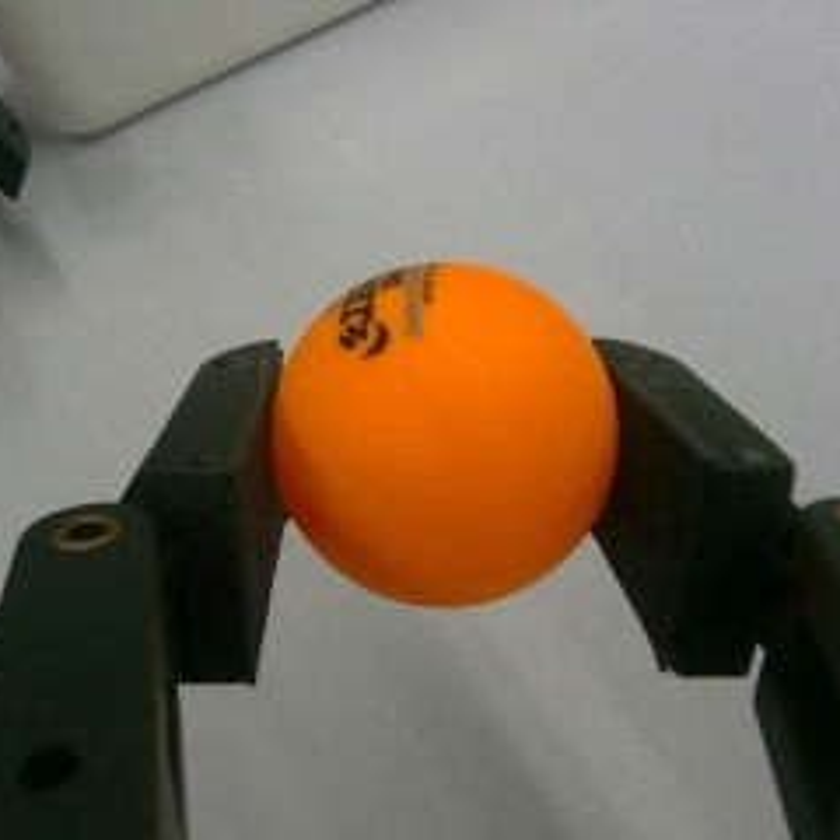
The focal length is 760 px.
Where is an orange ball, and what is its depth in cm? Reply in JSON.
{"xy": [446, 421], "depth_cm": 8.0}
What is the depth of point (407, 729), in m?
0.154
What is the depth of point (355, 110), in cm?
28.2
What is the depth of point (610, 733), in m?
0.148
